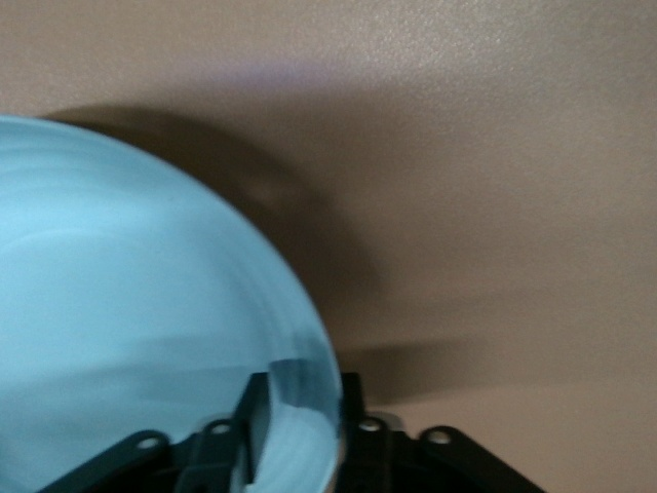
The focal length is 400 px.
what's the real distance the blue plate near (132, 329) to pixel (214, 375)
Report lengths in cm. 3.4
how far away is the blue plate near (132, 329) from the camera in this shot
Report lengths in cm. 14.5
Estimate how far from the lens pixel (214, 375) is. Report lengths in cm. 15.0
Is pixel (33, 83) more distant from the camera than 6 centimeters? Yes.
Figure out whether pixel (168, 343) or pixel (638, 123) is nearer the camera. pixel (638, 123)
